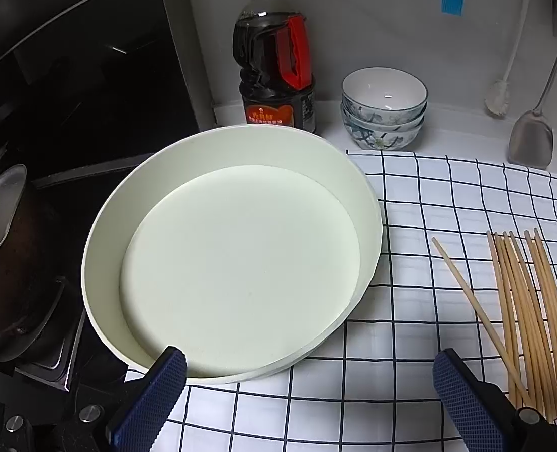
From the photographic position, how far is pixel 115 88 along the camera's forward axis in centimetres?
37.7

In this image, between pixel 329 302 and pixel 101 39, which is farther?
pixel 101 39

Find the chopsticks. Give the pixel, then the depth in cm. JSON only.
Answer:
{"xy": [532, 315], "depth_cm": 24.3}

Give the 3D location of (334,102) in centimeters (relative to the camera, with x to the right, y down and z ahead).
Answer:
(8.4, -19.9, 46.0)

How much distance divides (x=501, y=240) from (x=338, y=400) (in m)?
0.274

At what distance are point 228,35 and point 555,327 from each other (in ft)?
1.898

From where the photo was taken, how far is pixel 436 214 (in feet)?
1.131

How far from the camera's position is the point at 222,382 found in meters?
0.181

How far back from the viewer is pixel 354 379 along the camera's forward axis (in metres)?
0.240

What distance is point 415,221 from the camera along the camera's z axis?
341 millimetres

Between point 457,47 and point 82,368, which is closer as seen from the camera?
point 82,368

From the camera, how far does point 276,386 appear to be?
0.804 feet

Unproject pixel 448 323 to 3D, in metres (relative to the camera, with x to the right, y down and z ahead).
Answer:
(0.167, 0.093, 0.261)

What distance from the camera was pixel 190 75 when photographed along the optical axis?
1.270ft

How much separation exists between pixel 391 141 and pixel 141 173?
316 millimetres

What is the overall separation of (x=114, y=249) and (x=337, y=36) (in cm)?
40.4

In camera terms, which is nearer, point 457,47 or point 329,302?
point 329,302

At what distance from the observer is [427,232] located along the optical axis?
33.1 cm
